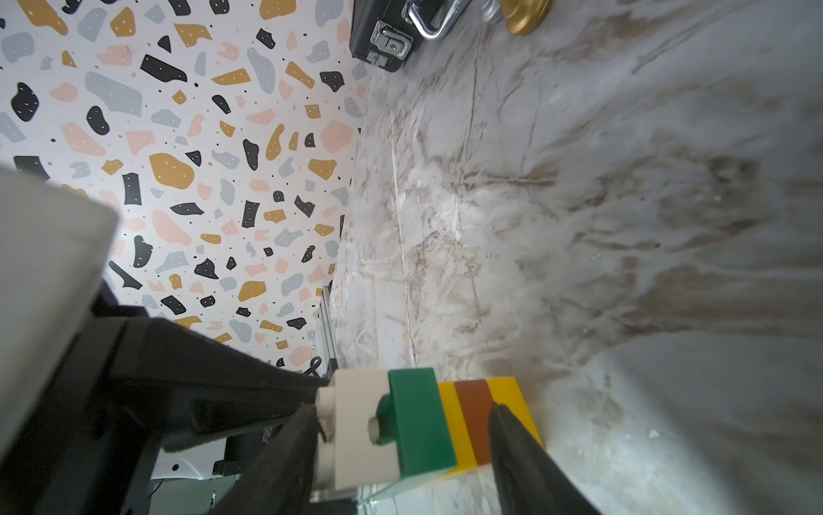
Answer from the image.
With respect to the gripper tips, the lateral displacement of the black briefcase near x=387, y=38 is 0.02m left.
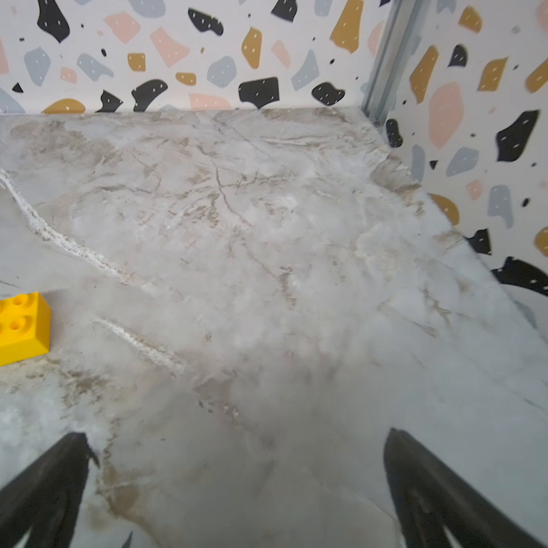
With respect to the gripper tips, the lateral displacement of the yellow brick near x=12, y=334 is 0.13m left.
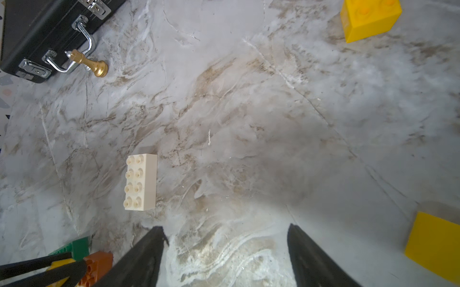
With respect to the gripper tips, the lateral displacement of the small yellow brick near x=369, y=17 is 0.12m right.
